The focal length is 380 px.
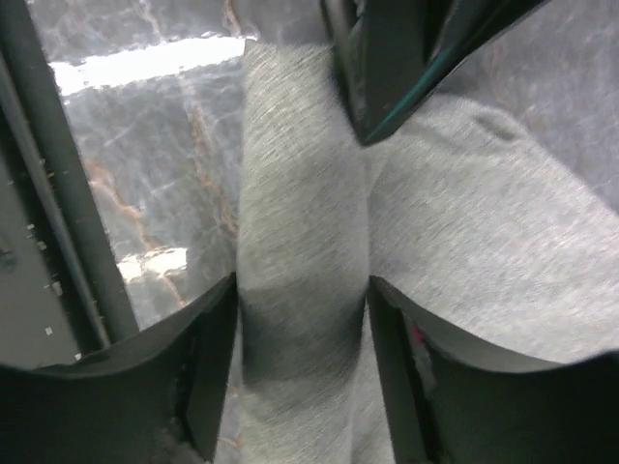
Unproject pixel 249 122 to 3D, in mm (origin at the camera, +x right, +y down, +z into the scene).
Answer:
(-20, -37, 128)

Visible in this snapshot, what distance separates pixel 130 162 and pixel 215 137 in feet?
0.106

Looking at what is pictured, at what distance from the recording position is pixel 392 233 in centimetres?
15.7

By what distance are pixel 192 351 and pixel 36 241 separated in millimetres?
93

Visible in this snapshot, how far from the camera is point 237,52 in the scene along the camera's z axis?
134 mm

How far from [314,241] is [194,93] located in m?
0.069

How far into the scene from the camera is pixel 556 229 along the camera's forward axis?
0.167 m

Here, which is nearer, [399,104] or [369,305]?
[399,104]

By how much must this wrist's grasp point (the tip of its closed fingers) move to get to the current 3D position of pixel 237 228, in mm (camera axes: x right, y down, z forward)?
(-26, -22, 0)

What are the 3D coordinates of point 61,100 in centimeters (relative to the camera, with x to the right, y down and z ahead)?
(-8.6, -4.6, 13.0)

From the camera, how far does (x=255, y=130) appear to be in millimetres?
126

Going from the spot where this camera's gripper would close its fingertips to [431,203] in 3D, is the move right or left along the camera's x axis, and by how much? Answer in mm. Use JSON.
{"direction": "right", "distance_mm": 53}

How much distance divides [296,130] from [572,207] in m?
0.131

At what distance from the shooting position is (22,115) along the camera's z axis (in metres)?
0.132

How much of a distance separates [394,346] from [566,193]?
4.59 inches

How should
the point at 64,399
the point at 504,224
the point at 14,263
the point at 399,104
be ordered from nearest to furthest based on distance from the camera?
the point at 64,399, the point at 399,104, the point at 14,263, the point at 504,224

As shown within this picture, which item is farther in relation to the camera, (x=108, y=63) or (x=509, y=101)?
(x=509, y=101)

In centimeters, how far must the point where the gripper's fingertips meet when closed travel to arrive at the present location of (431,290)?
5.9

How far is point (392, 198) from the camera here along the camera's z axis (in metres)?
0.153

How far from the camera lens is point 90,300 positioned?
0.150 meters

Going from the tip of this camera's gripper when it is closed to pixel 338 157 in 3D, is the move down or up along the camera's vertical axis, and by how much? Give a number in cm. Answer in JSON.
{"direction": "up", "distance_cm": 4.6}

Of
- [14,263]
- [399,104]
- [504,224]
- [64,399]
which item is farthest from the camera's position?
[504,224]

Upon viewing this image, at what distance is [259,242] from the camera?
0.127 m

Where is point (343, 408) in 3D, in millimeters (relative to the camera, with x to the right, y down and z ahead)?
(14, 66, 142)

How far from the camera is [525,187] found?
0.160 m

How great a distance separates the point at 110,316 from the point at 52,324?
0.84 inches

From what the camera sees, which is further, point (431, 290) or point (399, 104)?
point (431, 290)
